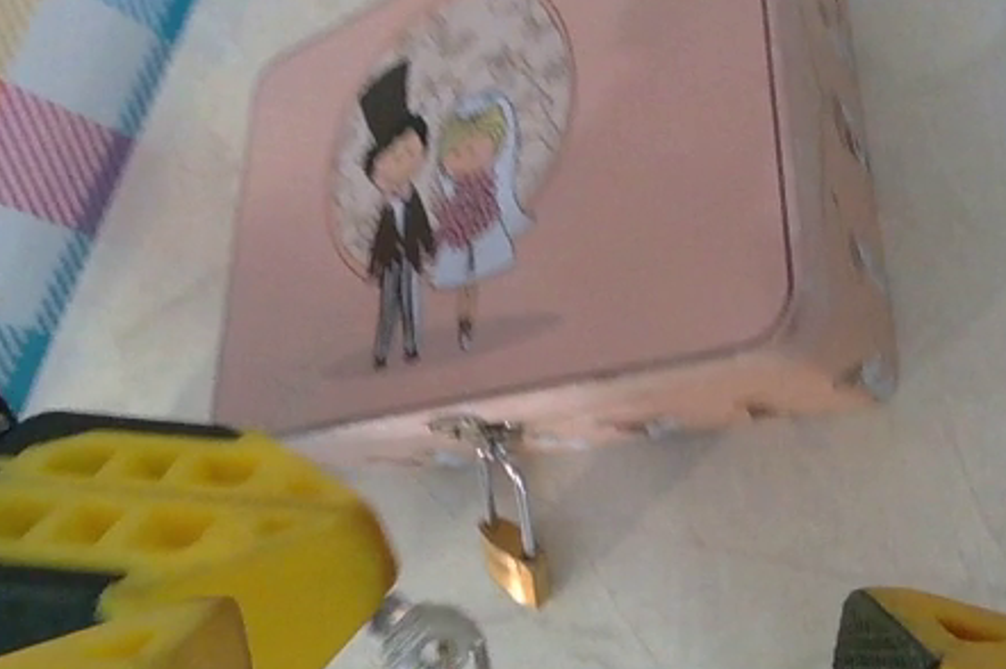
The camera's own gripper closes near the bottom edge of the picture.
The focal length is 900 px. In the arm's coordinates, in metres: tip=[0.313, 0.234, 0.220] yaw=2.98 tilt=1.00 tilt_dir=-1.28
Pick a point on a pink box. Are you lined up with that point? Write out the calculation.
Pink box: at (563, 121)
Where the gripper would land if it went straight down: (964, 663)
Offset right in the picture ≈ -0.072 m
Offset up in the picture ≈ 0.161 m
Picture right, in the arm's axes = (cos(yaw), sin(yaw)) = (cos(2.98), sin(2.98)) = (-0.987, 0.161)
Picture up, in the arm's axes = (-sin(yaw), cos(yaw)) = (-0.161, -0.987)
Move = offset right × picture right + offset up × picture up = -0.072 × (-0.987, 0.161) + 0.161 × (-0.161, -0.987) = (0.045, -0.170) m
Goal = tip + move = (0.313, 0.234) + (0.045, -0.170) = (0.358, 0.064) m
Length of the move = √(0.045² + (-0.170)²) = 0.176 m
Lined up (within 0.02 m)? 0.176 ≥ 0.02, so no
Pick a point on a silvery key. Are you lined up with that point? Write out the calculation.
Silvery key: at (422, 645)
Where the gripper would land if it went straight down: (964, 663)
Offset right in the picture ≈ -0.049 m
Offset up in the picture ≈ 0.002 m
Picture right, in the arm's axes = (cos(yaw), sin(yaw)) = (cos(2.98), sin(2.98)) = (-0.987, 0.161)
Picture up, in the arm's axes = (-sin(yaw), cos(yaw)) = (-0.161, -0.987)
Move = offset right × picture right + offset up × picture up = -0.049 × (-0.987, 0.161) + 0.002 × (-0.161, -0.987) = (0.048, -0.010) m
Goal = tip + move = (0.313, 0.234) + (0.048, -0.010) = (0.361, 0.224) m
Length of the move = √(0.048² + (-0.010)²) = 0.049 m
Lined up (within 0.02 m)? 0.049 ≥ 0.02, so no
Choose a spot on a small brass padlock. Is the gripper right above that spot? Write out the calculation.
Small brass padlock: at (510, 544)
Where the gripper would land if it went straight down: (964, 663)
Offset right in the picture ≈ -0.144 m
Offset up in the picture ≈ 0.043 m
Picture right, in the arm's axes = (cos(yaw), sin(yaw)) = (cos(2.98), sin(2.98)) = (-0.987, 0.161)
Picture up, in the arm's axes = (-sin(yaw), cos(yaw)) = (-0.161, -0.987)
Move = offset right × picture right + offset up × picture up = -0.144 × (-0.987, 0.161) + 0.043 × (-0.161, -0.987) = (0.135, -0.066) m
Goal = tip + move = (0.313, 0.234) + (0.135, -0.066) = (0.448, 0.168) m
Length of the move = √(0.135² + (-0.066)²) = 0.150 m
Lined up (within 0.02 m)? 0.150 ≥ 0.02, so no
